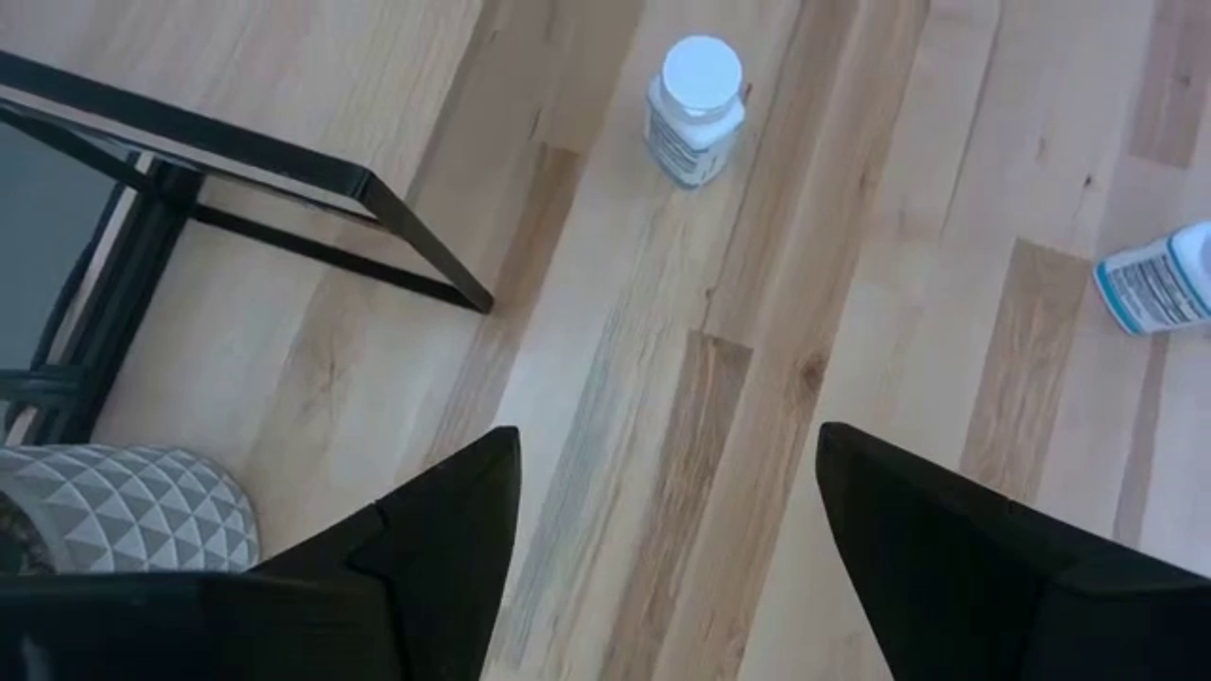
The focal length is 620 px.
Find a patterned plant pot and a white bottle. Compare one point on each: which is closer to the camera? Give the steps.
Patterned plant pot: pixel (137, 509), depth ≈ 26.9 cm
White bottle: pixel (695, 106), depth ≈ 29.7 cm
Depths: 26.9 < 29.7
Answer: patterned plant pot
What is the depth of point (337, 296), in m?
0.372
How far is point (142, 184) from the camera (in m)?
0.346
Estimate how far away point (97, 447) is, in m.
0.296
